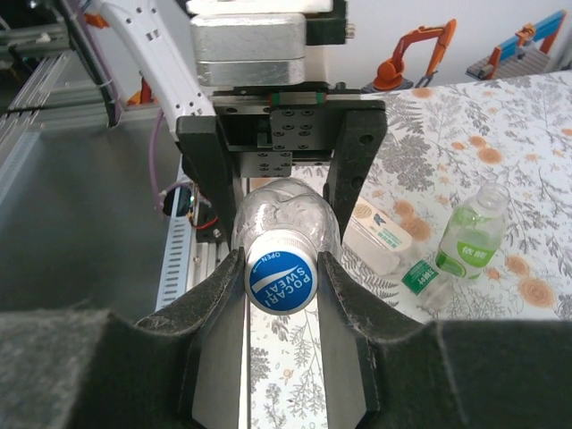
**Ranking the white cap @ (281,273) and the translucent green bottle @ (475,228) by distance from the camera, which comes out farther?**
The translucent green bottle

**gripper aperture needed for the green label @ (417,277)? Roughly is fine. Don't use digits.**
Three centimetres

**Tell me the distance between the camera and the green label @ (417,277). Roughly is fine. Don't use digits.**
Forty-four centimetres

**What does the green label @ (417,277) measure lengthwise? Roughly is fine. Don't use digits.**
Four centimetres

